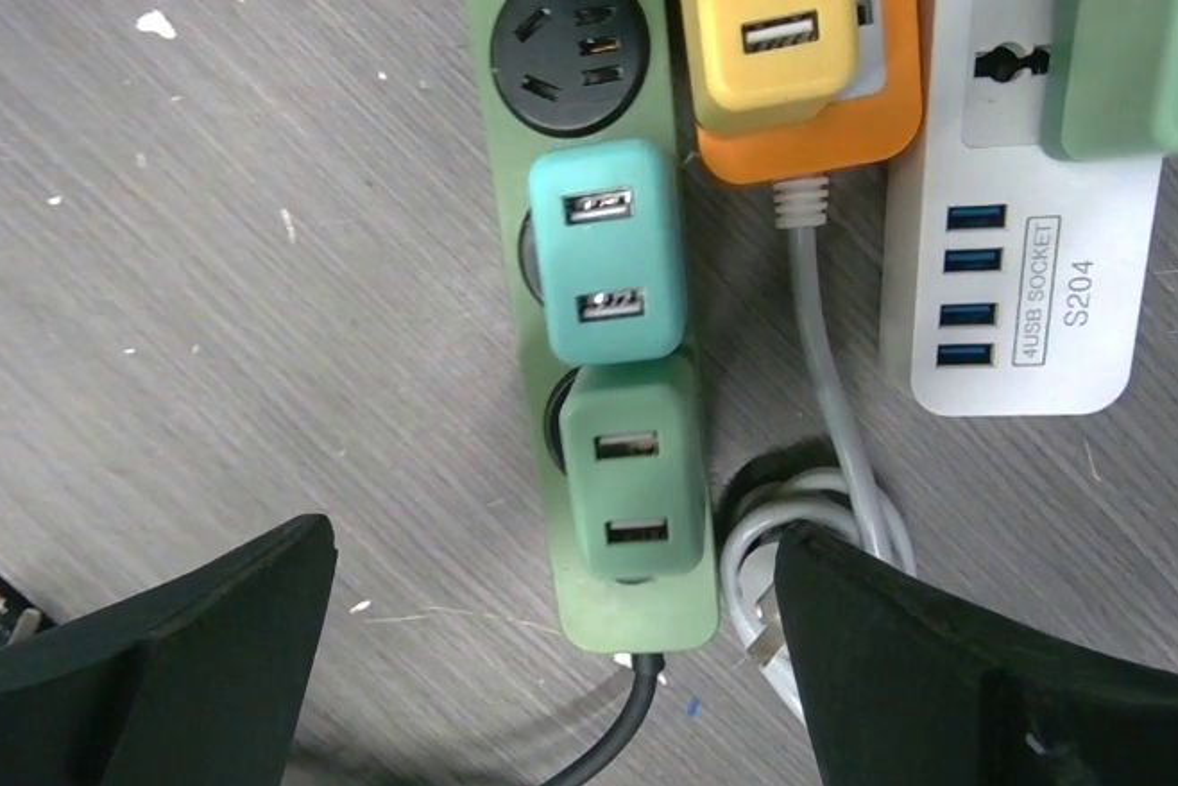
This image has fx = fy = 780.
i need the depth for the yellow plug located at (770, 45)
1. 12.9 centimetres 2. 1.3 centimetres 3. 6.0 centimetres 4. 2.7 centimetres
1

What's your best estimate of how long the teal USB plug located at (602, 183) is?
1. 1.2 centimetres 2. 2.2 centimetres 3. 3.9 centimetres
3

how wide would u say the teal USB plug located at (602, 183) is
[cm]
2.6 centimetres

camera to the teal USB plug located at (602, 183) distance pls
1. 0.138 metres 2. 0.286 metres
1

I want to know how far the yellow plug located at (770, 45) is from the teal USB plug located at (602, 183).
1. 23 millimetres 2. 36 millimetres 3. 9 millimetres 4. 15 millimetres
2

